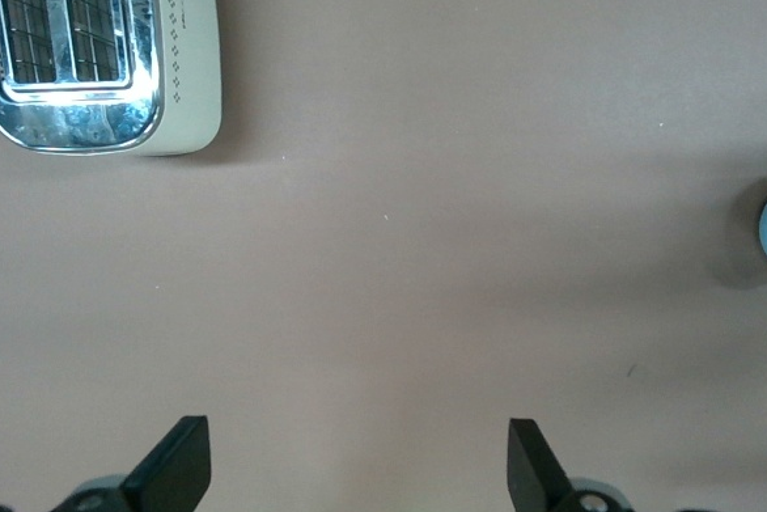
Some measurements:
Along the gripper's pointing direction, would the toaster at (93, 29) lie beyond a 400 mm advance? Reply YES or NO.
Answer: NO
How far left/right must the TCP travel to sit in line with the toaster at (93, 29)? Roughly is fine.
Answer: 24 cm left
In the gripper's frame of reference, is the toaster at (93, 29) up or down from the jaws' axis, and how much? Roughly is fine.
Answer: 23 cm up
